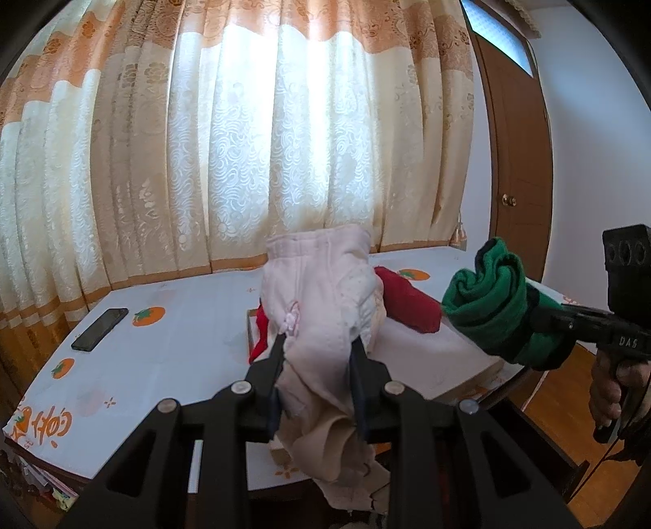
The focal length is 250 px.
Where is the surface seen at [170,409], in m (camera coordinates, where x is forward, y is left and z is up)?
(0.063, 0.049, -0.043)

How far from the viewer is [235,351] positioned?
0.32 m

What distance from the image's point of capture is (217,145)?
0.49m

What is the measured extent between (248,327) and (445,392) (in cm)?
29.8

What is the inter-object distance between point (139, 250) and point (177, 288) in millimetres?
162

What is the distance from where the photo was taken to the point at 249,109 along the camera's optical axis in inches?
19.04

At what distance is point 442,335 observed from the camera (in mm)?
332

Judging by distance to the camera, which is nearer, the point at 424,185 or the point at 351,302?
the point at 351,302

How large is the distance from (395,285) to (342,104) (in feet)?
1.63

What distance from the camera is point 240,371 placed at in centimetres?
28.4

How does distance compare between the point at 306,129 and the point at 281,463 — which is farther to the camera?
the point at 306,129

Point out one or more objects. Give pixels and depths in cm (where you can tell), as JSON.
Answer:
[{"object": "brown door", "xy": [517, 163], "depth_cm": 85.7}, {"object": "dark phone", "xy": [100, 328]}, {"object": "tabletop", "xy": [171, 358], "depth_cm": 29.9}, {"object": "pale pink garment", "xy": [322, 293], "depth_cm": 12.0}]

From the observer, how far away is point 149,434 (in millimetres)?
51

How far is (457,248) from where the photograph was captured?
2.756ft

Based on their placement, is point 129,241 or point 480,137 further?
point 480,137

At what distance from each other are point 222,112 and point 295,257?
1.791ft

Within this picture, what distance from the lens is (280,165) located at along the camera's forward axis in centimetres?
56.2

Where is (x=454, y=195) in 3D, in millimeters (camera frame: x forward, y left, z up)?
(730, -465, 279)
